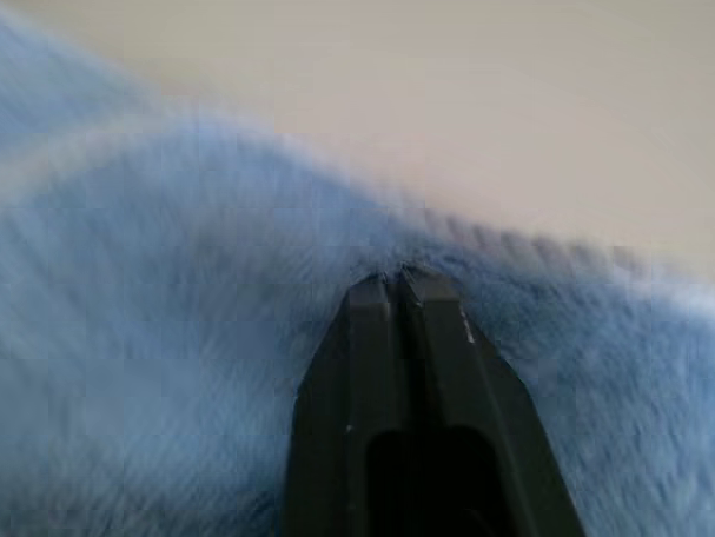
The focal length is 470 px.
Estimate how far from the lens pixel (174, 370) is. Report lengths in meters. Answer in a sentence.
Pixel (174, 370) lies at roughly 0.086 m from the camera.
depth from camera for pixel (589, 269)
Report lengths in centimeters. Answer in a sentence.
Along the camera's viewing axis, pixel (589, 269) is 9.1 cm out.
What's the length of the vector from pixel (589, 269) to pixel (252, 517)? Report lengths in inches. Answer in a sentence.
The Euclidean distance from pixel (589, 269) to pixel (252, 517) measures 3.0 in.
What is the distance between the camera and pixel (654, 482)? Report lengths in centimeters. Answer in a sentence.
The estimated depth of pixel (654, 482) from the camera is 7.5 cm.
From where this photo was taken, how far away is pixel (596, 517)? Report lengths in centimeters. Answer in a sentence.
From the viewpoint of this photo, pixel (596, 517) is 7.3 cm away.
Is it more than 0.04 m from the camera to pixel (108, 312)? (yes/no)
Yes.
